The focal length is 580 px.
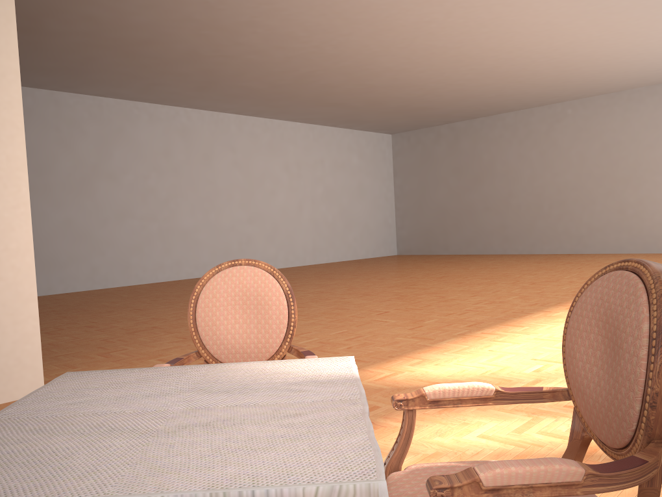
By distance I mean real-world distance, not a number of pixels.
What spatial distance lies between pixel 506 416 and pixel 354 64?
28.8 feet

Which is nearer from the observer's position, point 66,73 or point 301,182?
point 66,73

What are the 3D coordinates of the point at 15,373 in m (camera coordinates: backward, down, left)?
(-3.78, 0.83, 2.08)

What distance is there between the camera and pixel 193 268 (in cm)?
1362

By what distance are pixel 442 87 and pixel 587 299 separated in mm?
12271

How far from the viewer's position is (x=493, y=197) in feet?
54.9

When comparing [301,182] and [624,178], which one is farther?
[301,182]

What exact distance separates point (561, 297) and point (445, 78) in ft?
20.9

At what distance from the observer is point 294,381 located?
4.34 feet

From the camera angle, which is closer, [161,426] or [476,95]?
[161,426]

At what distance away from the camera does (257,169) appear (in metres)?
15.0

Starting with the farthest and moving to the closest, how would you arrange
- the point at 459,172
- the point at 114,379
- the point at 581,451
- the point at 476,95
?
the point at 459,172 > the point at 476,95 > the point at 114,379 > the point at 581,451

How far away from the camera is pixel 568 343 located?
4.32 feet

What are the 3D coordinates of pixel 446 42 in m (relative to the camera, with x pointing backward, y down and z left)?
(-9.63, -3.43, -1.93)

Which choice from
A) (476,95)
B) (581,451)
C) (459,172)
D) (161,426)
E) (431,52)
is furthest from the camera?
(459,172)

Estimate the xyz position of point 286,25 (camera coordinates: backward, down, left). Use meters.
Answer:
(-8.42, -3.25, 0.65)

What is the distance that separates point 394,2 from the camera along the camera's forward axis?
778cm

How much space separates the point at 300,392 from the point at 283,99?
41.3 ft

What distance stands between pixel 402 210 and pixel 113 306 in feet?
39.2

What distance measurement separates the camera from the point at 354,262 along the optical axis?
54.5 ft

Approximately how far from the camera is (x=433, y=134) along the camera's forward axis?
18020 millimetres

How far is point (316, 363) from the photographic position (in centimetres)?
149

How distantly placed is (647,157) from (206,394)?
49.5 feet
